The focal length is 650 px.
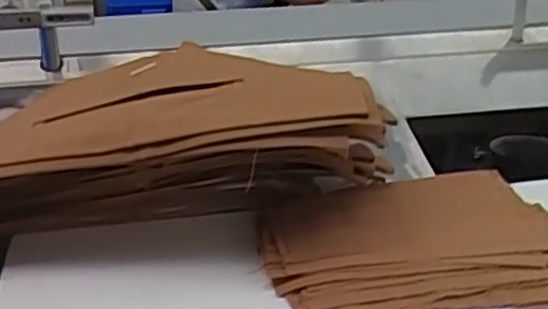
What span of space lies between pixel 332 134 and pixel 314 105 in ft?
0.081

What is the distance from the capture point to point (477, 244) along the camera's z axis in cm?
50.2

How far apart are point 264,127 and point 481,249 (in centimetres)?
18.6

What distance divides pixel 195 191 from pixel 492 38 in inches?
26.51

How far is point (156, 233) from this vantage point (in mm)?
586

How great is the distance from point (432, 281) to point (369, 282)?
0.044 metres

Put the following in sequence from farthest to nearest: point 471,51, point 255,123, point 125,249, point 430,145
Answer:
1. point 471,51
2. point 430,145
3. point 125,249
4. point 255,123

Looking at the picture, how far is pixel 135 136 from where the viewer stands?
1.565 ft

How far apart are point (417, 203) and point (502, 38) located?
1.969 ft

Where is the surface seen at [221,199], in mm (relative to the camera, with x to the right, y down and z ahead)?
(-46, 40, 575)

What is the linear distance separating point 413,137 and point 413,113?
0.037 meters

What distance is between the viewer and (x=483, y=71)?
1.067 meters

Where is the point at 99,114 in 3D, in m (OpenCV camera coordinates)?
(-0.143, -0.033, 0.528)

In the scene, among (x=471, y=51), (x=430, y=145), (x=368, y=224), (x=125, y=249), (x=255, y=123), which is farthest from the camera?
(x=471, y=51)

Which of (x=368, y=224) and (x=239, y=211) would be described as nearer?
(x=368, y=224)

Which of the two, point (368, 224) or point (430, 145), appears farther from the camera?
point (430, 145)

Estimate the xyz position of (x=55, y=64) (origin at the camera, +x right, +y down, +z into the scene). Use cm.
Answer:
(-30.8, -12.7, 90.4)

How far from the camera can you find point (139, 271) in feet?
1.643

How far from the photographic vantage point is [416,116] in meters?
0.918

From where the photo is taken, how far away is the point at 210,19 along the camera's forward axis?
122.9cm

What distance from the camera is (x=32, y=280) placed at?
0.482 m

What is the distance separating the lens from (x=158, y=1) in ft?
8.177
